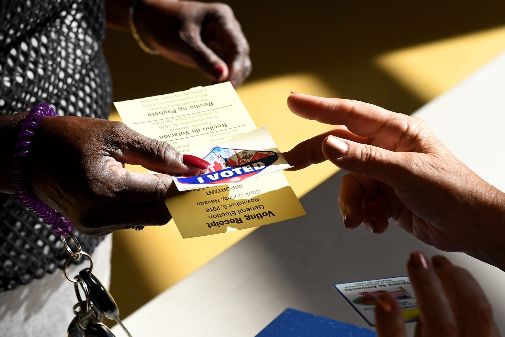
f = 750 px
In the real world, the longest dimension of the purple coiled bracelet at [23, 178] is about 9 cm.
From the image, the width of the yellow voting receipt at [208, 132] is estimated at 9 cm.
